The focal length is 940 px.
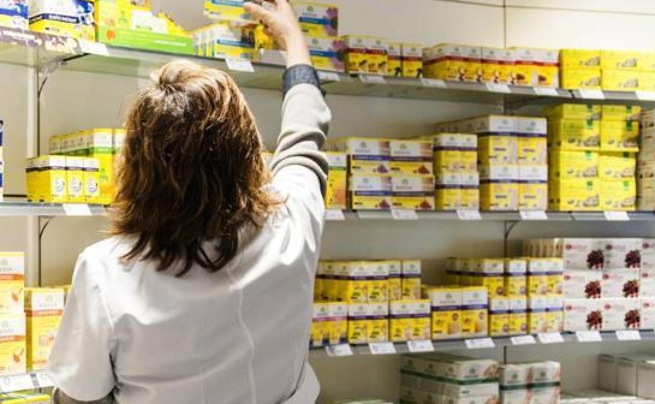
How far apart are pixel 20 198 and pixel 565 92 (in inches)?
101

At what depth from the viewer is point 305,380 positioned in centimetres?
214

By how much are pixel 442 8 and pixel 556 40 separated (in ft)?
2.42

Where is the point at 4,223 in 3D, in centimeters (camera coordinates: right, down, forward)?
(-130, 9, 378)

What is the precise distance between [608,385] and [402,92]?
2.01m

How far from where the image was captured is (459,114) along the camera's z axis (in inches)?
197

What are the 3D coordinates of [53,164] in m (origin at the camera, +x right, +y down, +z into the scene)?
(-0.99, -0.14, 3.37)

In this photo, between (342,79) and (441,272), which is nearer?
(342,79)

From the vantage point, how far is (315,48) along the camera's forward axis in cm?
406

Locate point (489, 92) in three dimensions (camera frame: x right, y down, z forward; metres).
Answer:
(0.83, -0.56, 4.77)

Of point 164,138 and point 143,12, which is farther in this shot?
point 143,12

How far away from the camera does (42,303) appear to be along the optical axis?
3.32 meters

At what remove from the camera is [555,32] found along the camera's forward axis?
17.2ft

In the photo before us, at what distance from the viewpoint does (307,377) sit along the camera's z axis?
217 cm

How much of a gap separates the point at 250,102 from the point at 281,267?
2567mm

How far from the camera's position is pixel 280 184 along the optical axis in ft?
6.99

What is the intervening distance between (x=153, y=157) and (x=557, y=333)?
314 centimetres

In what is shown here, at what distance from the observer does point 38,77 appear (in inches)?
152

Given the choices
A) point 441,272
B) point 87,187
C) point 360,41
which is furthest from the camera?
point 441,272

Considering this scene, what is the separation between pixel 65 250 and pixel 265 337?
7.27ft

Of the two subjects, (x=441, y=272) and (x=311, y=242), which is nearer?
(x=311, y=242)

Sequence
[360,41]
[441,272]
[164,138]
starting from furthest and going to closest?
[441,272], [360,41], [164,138]

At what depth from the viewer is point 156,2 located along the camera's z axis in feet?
13.7
